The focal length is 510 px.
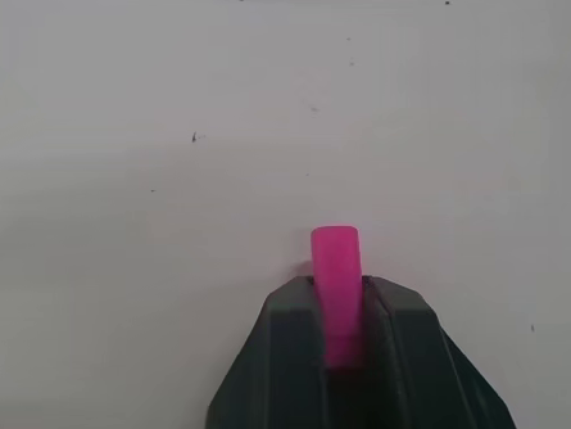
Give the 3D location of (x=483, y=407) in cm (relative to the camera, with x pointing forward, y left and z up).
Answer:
(6.3, -2.6, -2.5)

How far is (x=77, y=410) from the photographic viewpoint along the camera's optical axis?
8.6cm

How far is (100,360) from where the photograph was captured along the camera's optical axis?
93mm

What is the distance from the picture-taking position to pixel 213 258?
4.36 inches

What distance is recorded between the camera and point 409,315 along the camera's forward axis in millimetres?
74

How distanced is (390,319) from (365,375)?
0.02m

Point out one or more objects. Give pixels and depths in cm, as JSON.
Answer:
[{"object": "cap", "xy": [338, 281], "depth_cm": 9.0}]

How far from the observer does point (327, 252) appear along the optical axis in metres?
0.09

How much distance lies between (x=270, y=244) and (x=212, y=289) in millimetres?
17

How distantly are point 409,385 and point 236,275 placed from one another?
0.05 metres

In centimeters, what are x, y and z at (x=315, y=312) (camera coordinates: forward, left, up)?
(7.6, -0.5, -1.5)

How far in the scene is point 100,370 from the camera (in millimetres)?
91

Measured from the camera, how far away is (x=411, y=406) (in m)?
0.06

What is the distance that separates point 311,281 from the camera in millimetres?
93

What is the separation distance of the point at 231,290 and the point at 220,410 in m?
0.04
